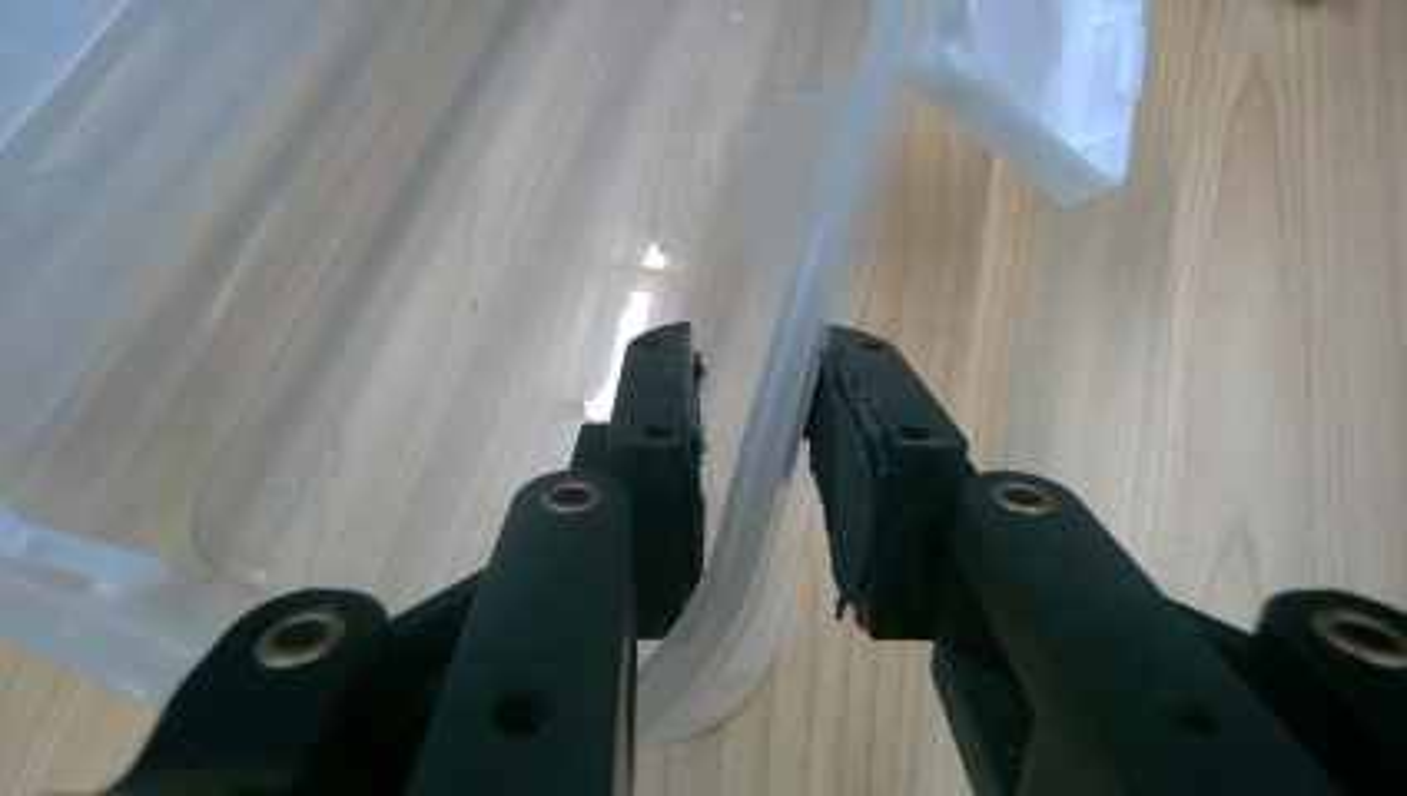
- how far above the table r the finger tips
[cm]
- 7cm.
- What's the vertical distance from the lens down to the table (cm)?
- 18cm.
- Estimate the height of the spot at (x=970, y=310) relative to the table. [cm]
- 0cm.
